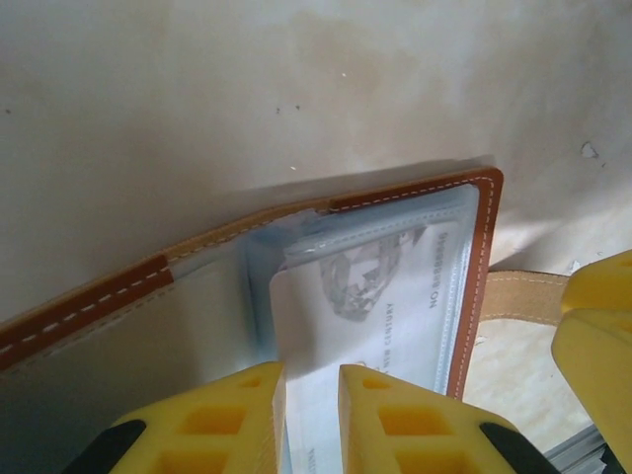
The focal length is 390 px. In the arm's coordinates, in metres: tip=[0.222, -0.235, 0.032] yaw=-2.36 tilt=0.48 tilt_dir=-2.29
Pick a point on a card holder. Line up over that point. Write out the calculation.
Card holder: pixel (168, 325)
Spot straight below the gripper: (304, 370)
Gap right in the picture ≈ -0.028 m
Gap up in the picture ≈ 0.018 m
Picture right, in the arm's axes = (cos(yaw), sin(yaw)) = (cos(-2.36), sin(-2.36)) = (-0.710, -0.704)
Picture up, in the arm's axes = (-sin(yaw), cos(yaw)) = (0.704, -0.710)
Move = gap right × picture right + gap up × picture up = -0.028 × (-0.710, -0.704) + 0.018 × (0.704, -0.710) = (0.033, 0.007) m
Goal = tip + move = (0.222, -0.235) + (0.033, 0.007) = (0.255, -0.228) m
Distance to move = √(0.033² + 0.007²) = 0.034 m
Lined up before the move (within 0.02 m)? 0.034 ≥ 0.02, so no
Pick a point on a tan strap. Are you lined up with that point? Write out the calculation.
Tan strap: pixel (520, 295)
Spot straight below the gripper: (304, 370)
Gap right in the picture ≈ 0.096 m
Gap up in the picture ≈ -0.010 m (measured in the arm's xy plane; from this camera angle, the point appears above the landing spot)
Picture right, in the arm's axes = (cos(yaw), sin(yaw)) = (cos(-2.36), sin(-2.36)) = (-0.710, -0.704)
Picture up, in the arm's axes = (-sin(yaw), cos(yaw)) = (0.704, -0.710)
Move = gap right × picture right + gap up × picture up = 0.096 × (-0.710, -0.704) + (-0.010) × (0.704, -0.710) = (-0.075, -0.060) m
Goal = tip + move = (0.222, -0.235) + (-0.075, -0.060) = (0.147, -0.295) m
Distance to move = √((-0.075)² + (-0.060)²) = 0.096 m
Lined up (within 0.02 m)? 0.096 ≥ 0.02, so no
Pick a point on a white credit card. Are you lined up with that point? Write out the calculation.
White credit card: pixel (367, 305)
Spot straight below the gripper: (304, 370)
Gap right in the picture ≈ 0.018 m
Gap up in the picture ≈ 0.014 m
Picture right, in the arm's axes = (cos(yaw), sin(yaw)) = (cos(-2.36), sin(-2.36)) = (-0.710, -0.704)
Picture up, in the arm's axes = (-sin(yaw), cos(yaw)) = (0.704, -0.710)
Move = gap right × picture right + gap up × picture up = 0.018 × (-0.710, -0.704) + 0.014 × (0.704, -0.710) = (-0.003, -0.023) m
Goal = tip + move = (0.222, -0.235) + (-0.003, -0.023) = (0.219, -0.258) m
Distance to move = √((-0.003)² + (-0.023)²) = 0.023 m
Lined up (within 0.02 m)? 0.023 ≥ 0.02, so no
